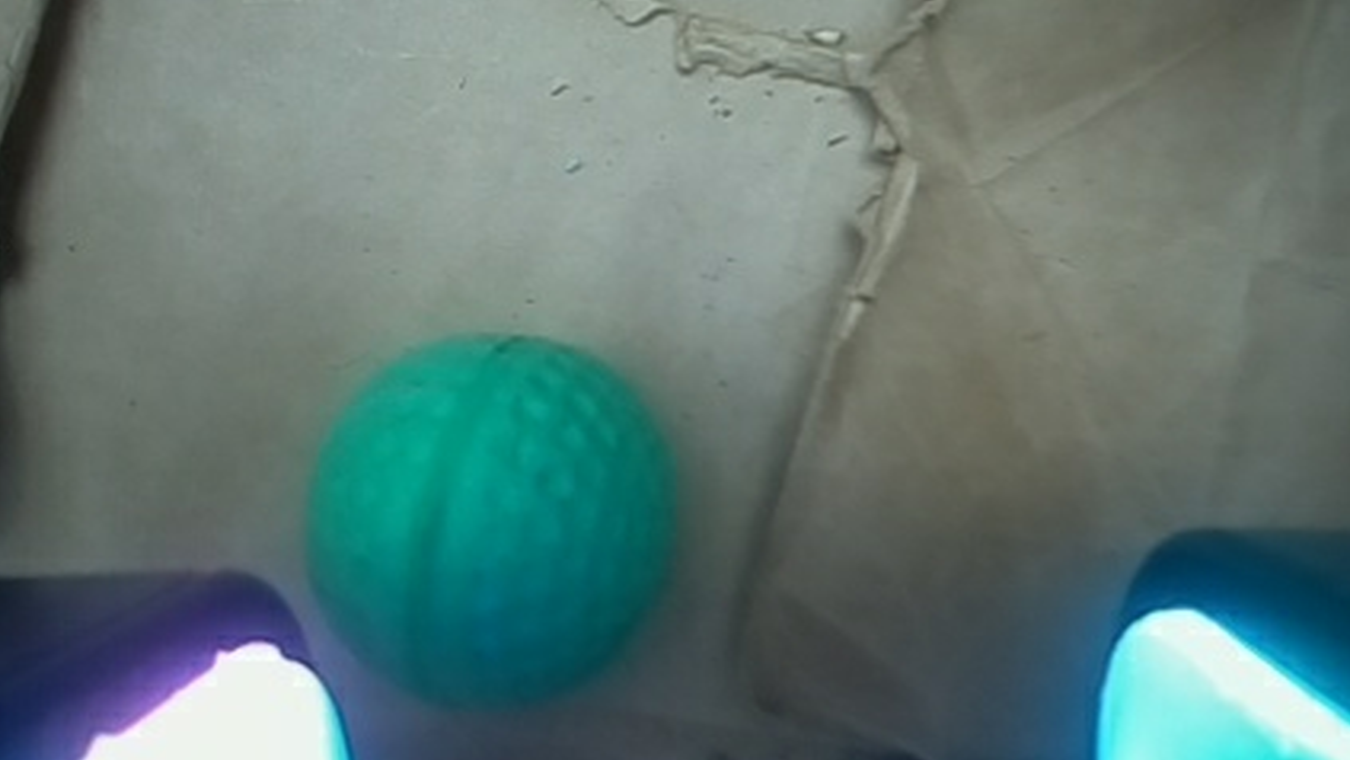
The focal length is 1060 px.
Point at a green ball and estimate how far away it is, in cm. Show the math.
Position in the image: (489, 499)
Opposite edges: (491, 340), (491, 704)
Size in pixels = 704 - 340 = 364 px
Actual size ≈ 3.7 cm
Depth = focal length · actual size / size in pixels = 1060 · 3.7 / 364 = 10.8 cm
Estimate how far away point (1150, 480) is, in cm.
13.8
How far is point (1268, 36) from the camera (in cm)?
13.2
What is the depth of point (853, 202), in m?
0.139
